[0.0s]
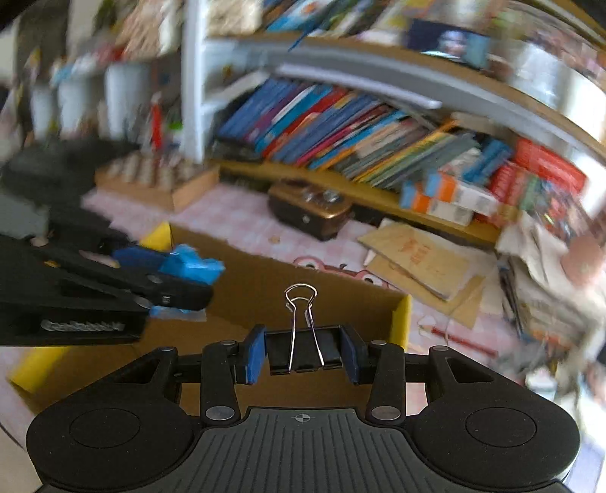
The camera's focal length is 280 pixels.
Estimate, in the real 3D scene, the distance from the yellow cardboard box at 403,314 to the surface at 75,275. 206 millimeters
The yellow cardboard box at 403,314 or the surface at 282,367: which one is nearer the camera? The surface at 282,367
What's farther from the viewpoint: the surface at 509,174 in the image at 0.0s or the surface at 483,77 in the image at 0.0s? The surface at 509,174 in the image at 0.0s
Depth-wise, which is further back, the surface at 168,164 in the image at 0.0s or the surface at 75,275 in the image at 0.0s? The surface at 168,164 in the image at 0.0s
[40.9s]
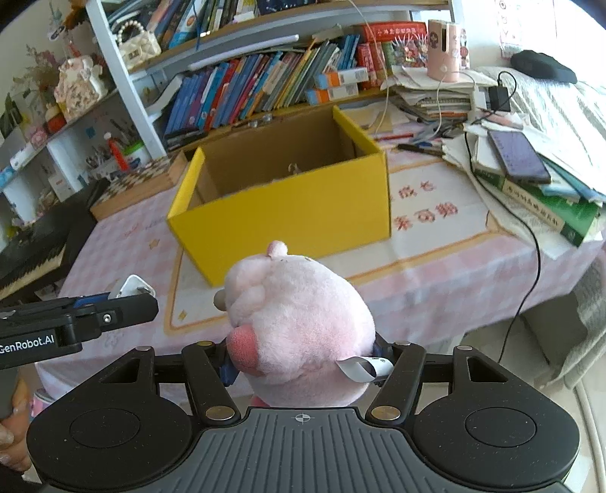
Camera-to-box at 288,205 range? 287 millimeters
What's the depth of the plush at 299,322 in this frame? 97 millimeters
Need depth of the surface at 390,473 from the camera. 38 millimeters
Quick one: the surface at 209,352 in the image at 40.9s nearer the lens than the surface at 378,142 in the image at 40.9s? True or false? True
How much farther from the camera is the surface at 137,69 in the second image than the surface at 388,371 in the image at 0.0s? 450 millimeters
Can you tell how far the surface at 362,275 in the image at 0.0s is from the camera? 411 millimeters
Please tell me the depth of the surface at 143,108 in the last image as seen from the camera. 647 millimeters
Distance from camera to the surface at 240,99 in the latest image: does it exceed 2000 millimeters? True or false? False
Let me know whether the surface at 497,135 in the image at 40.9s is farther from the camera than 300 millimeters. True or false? True
